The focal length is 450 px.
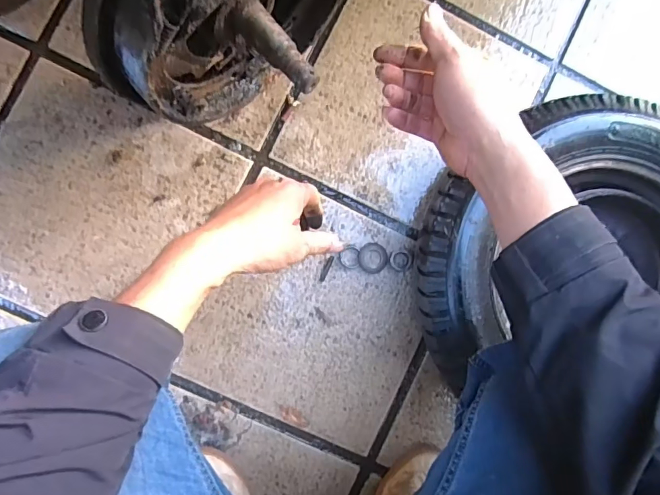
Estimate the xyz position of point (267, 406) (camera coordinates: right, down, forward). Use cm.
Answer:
(-8.6, 22.7, 65.0)

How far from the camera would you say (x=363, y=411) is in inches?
25.59

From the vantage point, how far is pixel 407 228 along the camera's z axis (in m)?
0.663

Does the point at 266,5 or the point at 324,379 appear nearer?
the point at 266,5

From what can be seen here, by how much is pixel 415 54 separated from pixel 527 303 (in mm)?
225

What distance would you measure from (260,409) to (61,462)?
0.402 meters

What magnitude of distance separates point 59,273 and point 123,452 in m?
0.436

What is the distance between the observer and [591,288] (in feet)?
0.846

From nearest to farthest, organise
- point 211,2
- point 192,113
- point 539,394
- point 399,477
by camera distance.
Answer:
point 539,394
point 211,2
point 192,113
point 399,477

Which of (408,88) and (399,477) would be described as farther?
(399,477)

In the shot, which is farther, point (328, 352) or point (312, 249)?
point (328, 352)

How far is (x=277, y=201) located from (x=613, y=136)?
18.54 inches

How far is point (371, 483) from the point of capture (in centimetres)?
64.4

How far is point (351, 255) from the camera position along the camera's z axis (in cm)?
65.6

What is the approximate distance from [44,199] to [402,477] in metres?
0.615

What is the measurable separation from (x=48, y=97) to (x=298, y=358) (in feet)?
1.608

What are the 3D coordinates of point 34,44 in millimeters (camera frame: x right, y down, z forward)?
(-397, -273, 664)

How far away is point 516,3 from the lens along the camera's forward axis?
67.6 cm

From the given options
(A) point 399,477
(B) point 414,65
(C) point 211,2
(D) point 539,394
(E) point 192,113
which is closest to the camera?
(D) point 539,394

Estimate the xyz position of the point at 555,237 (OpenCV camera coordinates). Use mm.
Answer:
(143, -6, 275)

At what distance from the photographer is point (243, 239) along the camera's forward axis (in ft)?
1.137

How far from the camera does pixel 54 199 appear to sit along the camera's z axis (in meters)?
0.656

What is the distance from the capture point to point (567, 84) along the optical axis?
0.677 m
